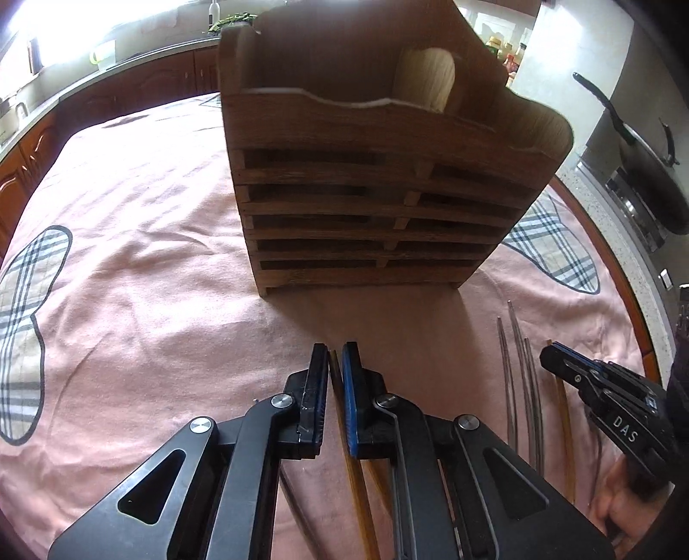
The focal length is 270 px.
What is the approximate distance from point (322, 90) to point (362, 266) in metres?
0.093

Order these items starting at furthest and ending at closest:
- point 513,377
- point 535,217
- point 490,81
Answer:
point 535,217, point 513,377, point 490,81

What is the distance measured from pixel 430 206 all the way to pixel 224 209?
0.485 ft

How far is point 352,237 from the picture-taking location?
0.389 feet

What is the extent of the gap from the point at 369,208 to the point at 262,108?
0.058m

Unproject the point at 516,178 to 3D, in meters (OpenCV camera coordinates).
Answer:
(0.083, -0.047, 0.092)

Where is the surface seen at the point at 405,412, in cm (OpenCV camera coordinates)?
(2.1, 3.8, 6.9)

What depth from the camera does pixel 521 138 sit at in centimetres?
9.6

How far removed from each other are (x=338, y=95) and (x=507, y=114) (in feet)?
0.308

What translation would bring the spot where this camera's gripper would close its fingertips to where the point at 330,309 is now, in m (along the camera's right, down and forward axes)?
(-0.001, -0.019, 0.023)

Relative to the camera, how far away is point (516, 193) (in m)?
0.100

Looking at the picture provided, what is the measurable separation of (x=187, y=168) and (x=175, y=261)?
4.38 inches

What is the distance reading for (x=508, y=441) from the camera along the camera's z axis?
0.117 m

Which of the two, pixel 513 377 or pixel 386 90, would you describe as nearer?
pixel 386 90

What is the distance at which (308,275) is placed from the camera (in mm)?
143

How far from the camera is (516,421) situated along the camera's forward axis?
0.124 meters

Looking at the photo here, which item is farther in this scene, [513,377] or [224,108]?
[513,377]

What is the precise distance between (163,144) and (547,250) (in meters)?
0.445

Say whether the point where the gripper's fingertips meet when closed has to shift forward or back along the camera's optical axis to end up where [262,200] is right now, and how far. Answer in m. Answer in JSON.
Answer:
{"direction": "back", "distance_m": 0.036}

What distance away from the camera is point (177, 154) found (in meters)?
0.219

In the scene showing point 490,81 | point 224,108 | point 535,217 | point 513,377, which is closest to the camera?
point 224,108

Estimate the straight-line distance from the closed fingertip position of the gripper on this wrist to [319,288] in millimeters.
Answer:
43

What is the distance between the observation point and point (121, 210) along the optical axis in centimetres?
17.1

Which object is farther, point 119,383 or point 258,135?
point 119,383

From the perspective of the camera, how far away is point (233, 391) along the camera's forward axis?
12.0 centimetres

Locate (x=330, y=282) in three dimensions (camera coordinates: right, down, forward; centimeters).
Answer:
(-0.1, 0.0, 15.4)

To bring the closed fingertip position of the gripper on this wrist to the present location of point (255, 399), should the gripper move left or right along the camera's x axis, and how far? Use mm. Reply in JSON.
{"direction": "left", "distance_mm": 38}
